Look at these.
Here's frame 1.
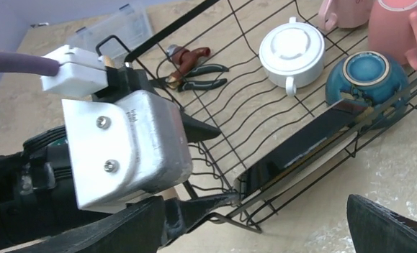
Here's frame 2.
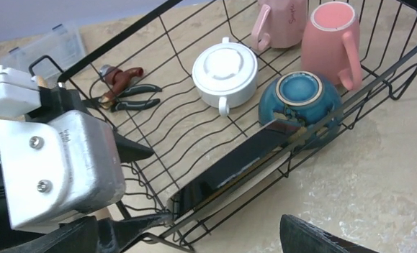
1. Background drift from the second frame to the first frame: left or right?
Right
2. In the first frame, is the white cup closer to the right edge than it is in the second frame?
Yes
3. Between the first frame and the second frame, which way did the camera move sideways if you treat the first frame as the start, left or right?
Right
